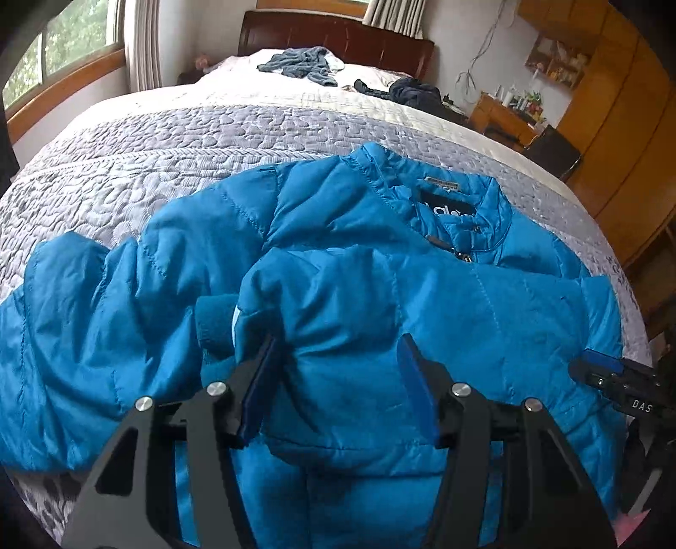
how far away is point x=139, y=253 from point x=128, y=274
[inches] 0.8 inches.
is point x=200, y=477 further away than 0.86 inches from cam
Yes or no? Yes.
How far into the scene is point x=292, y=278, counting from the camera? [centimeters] 13.8 centimeters.
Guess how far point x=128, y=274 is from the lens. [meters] 0.118 meters.
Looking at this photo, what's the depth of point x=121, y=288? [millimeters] 111 millimeters.
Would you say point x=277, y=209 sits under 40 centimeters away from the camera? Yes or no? Yes.
